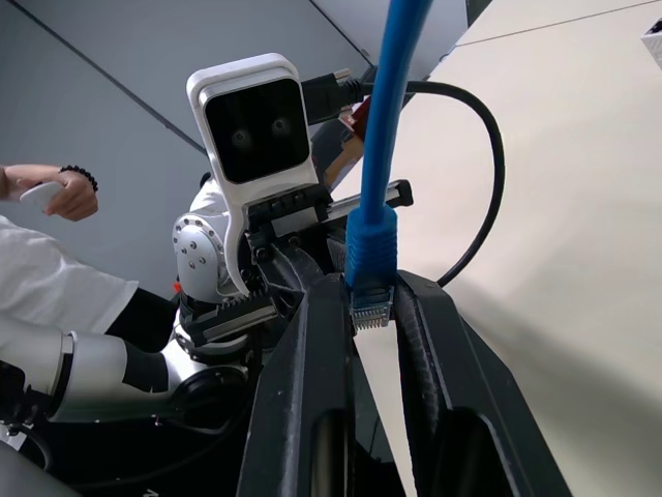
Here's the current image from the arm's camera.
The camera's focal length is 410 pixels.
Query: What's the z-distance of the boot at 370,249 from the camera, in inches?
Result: about 3.5 in
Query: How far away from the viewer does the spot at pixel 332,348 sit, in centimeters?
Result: about 6.7 cm
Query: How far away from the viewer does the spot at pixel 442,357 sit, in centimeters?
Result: about 6.5 cm
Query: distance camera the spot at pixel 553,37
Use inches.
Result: about 17.1 in
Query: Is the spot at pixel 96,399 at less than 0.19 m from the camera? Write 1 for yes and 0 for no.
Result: 0
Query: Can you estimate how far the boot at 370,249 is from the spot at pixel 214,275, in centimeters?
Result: about 19.8 cm
